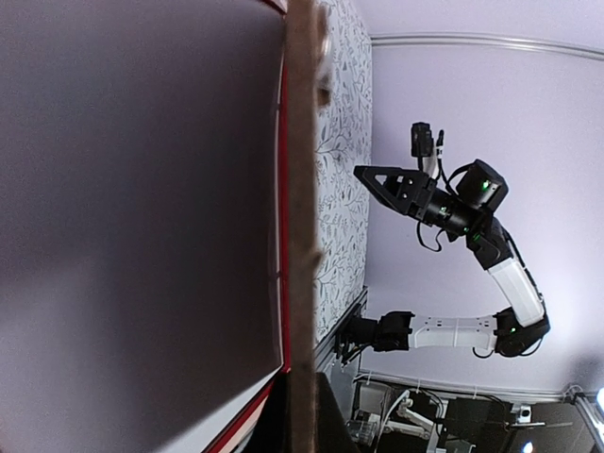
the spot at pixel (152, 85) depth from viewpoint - 17.4 cm
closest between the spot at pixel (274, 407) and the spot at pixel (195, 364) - The spot at pixel (274, 407)
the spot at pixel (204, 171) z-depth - 22.7 cm
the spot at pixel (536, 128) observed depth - 69.2 cm
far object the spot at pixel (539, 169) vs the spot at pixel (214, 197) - The spot at pixel (539, 169)
